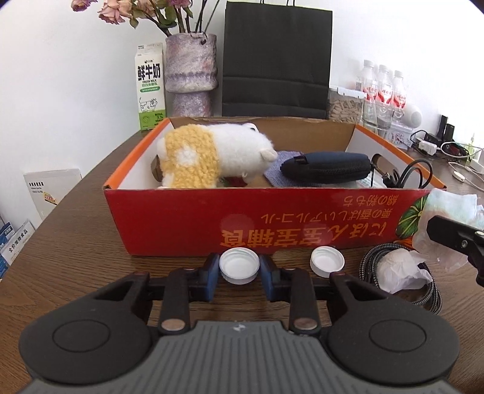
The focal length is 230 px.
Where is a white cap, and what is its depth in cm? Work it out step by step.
Pixel: (239, 265)
Endpoints: (239, 247), (239, 285)
Span in the image = 285 − 247 = 38 px
Physical span ≈ 2.6 cm
Distance from the camera = focal length × physical span ÷ span in the image = 230 × 2.6 ÷ 38 = 15.7 cm
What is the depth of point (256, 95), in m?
0.487
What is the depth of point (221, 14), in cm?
43.7
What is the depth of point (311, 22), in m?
0.380
